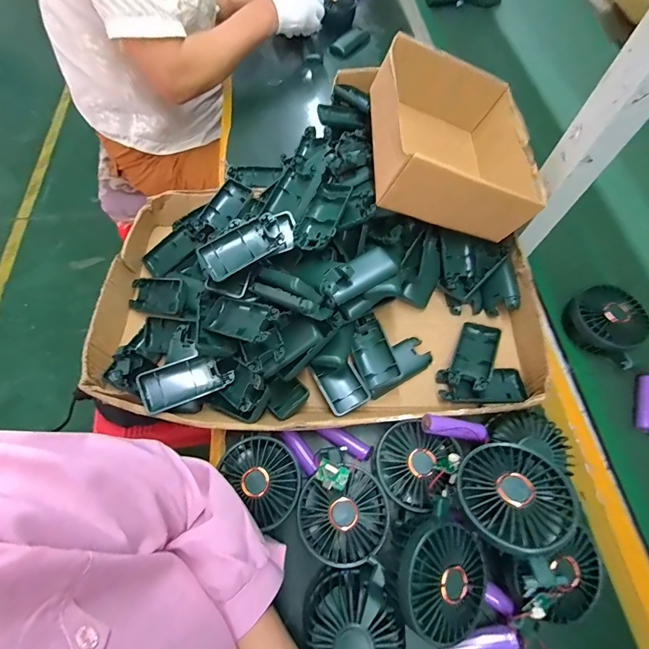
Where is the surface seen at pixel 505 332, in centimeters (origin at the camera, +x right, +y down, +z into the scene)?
(22.2, 1.0, 43.1)

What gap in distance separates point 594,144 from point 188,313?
1.542 feet

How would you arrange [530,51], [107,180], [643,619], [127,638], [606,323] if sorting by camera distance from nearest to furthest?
[127,638]
[643,619]
[606,323]
[107,180]
[530,51]

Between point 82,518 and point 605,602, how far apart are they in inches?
19.97

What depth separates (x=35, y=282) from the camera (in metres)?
1.319

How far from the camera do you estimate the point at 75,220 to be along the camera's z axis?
1.417m

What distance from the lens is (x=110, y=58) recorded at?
632 mm

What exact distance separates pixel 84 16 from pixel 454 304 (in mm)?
783

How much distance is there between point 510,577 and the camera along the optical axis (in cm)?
30.4

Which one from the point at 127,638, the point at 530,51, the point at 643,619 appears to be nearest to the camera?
the point at 127,638

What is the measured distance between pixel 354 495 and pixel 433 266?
11.53 inches

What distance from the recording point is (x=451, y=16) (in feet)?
2.781

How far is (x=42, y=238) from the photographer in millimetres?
1375

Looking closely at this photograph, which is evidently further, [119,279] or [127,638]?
[119,279]

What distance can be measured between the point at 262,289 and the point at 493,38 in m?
0.944

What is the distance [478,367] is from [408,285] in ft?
0.429

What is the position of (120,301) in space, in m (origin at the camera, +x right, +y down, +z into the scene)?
(-0.269, -0.031, 0.461)

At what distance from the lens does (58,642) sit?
17.0cm

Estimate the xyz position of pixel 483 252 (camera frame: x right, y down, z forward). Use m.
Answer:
(0.205, -0.092, 0.450)

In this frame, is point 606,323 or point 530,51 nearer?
point 606,323

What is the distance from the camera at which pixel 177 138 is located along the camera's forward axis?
750mm

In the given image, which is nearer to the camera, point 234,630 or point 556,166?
point 234,630

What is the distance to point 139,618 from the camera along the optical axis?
0.710 feet
